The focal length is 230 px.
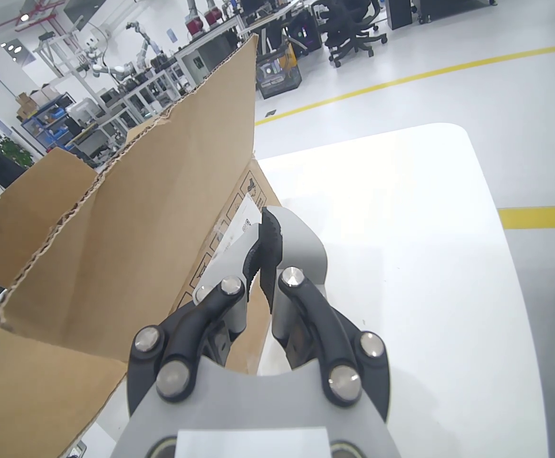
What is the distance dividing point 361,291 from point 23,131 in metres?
5.807

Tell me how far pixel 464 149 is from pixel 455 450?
0.329 m

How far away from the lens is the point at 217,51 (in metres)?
3.073

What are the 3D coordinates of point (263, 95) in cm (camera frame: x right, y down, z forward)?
(-18.6, -164.8, 273.5)

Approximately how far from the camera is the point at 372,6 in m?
2.492

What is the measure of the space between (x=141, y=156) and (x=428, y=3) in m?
3.716

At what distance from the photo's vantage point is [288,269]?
0.087m

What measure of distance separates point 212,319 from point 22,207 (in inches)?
16.48

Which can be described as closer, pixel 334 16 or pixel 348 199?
pixel 348 199

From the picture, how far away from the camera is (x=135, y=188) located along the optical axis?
10.2 centimetres

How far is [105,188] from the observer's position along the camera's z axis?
8.7 centimetres

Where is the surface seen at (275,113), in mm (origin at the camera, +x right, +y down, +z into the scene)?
(-36, -1230, 2373)

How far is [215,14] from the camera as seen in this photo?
2749mm

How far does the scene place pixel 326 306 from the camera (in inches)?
3.06

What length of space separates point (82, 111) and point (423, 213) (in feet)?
17.381

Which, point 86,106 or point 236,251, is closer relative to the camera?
point 236,251

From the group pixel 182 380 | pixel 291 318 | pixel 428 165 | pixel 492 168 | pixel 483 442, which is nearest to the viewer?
pixel 182 380

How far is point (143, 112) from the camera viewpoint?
3918 millimetres

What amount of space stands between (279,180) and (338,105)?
75.87 inches

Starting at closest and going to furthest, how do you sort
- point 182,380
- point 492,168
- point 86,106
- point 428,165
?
point 182,380 → point 428,165 → point 492,168 → point 86,106

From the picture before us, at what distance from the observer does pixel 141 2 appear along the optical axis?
11.871 ft

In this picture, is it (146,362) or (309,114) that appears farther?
(309,114)

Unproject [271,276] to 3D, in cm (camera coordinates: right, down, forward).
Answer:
(-0.4, 2.2, 10.7)
